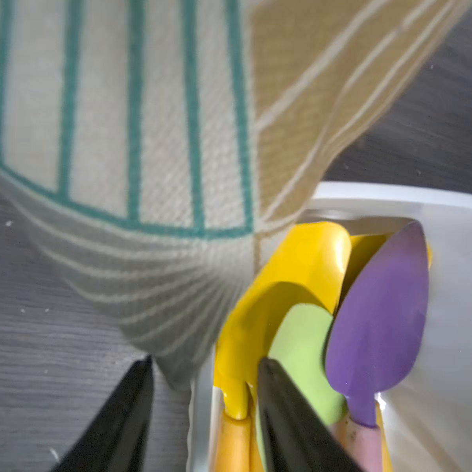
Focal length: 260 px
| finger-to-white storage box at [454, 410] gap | 165 mm. |
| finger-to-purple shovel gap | 113 mm. |
